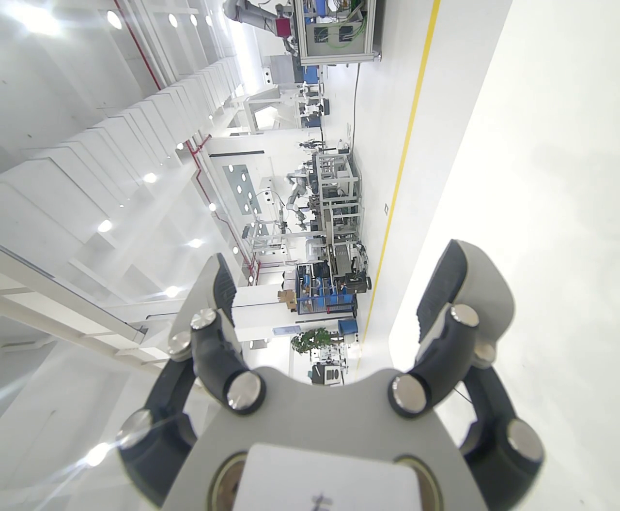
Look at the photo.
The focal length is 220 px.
distance camera the point at [377, 234]
=> 3.33 m
Checking: how far is the point at [173, 267] from my camera right now?
=> 5.14 m
Between the point at [264, 17] and the point at [88, 295], which is further from where the shot was taken?
=> the point at [88, 295]
Work out whether the point at [366, 19] or the point at [265, 210] is the more distant one.
=> the point at [265, 210]
The point at [265, 210] and the point at [88, 295]: distance?
=> 4.23 m
If you measured straight from the point at [207, 325] to the point at [264, 17] with a ruler, what would you get?
=> 3.56 m
How far back from the lens is the point at [207, 325]?
=> 0.08 m
Distance from the point at [366, 19] to the point at [173, 267]?
=> 5.85 m
